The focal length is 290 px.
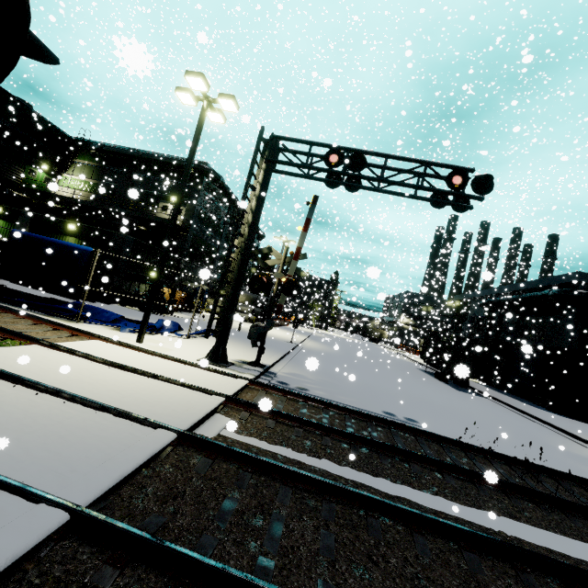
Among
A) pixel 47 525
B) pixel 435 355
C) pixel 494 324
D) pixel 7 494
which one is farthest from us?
pixel 494 324

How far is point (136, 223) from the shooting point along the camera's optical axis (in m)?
30.1

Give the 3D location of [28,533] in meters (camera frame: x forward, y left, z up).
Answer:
(2.62, 2.37, -2.13)

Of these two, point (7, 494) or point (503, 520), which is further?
point (503, 520)

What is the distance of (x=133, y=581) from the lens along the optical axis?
102 inches

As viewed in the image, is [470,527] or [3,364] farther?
[3,364]

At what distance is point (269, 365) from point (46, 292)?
1624 centimetres

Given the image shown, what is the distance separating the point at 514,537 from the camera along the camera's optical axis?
497cm

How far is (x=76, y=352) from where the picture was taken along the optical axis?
25.3ft

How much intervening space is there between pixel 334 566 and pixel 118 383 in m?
5.62

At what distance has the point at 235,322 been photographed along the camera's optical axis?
31391mm

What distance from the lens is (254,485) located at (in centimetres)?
441

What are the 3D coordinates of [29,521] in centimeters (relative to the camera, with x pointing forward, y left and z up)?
(272, 245, -211)

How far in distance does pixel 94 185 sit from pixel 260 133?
2878cm

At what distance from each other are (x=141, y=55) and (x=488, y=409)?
21.9 metres

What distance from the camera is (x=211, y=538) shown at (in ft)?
10.7

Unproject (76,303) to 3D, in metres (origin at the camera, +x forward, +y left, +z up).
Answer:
(13.81, 10.21, -0.45)

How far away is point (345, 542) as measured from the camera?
3758 mm

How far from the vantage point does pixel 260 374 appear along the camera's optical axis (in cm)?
1116

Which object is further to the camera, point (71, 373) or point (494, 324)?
point (494, 324)

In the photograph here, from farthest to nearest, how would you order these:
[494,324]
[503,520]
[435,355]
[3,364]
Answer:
1. [494,324]
2. [435,355]
3. [3,364]
4. [503,520]

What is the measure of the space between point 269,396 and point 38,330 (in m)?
7.81

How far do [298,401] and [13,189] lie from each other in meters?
35.2
